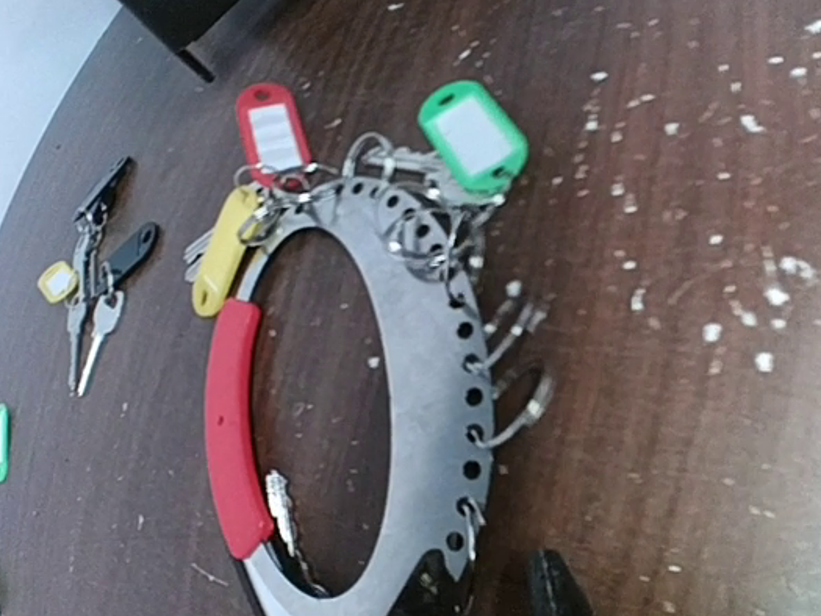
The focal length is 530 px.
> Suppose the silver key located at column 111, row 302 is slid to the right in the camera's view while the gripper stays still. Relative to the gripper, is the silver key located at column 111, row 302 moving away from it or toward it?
Toward it
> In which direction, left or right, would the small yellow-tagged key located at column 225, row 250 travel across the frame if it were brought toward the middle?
Right
